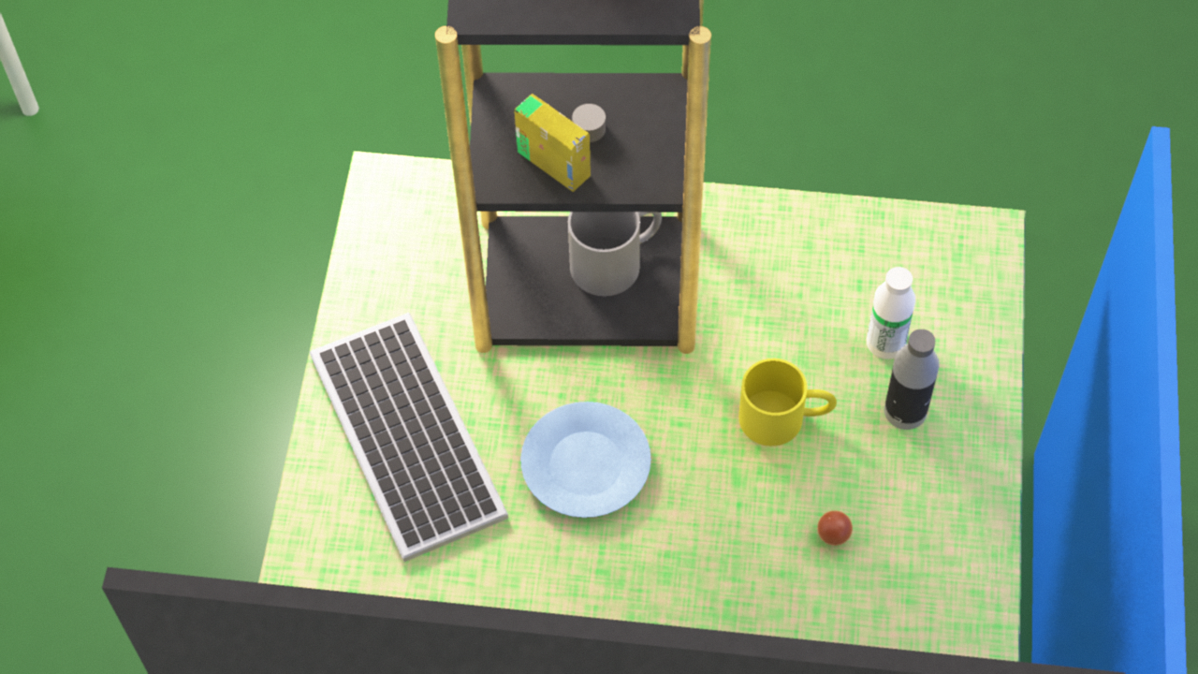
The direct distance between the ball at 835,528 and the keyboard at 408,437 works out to 0.51 m.
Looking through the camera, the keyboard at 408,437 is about 2.40 m away.
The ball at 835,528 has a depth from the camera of 2.31 m.
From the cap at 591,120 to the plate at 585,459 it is 0.41 m.
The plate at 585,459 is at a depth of 2.40 m.
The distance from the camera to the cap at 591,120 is 2.25 m.
